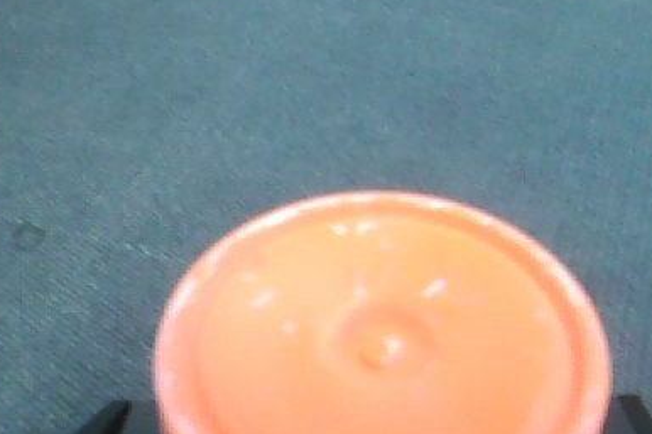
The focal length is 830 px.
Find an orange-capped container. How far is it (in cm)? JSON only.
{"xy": [382, 365], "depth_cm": 8.2}
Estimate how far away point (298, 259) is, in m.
0.092
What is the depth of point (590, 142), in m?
0.230
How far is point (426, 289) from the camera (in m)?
0.089
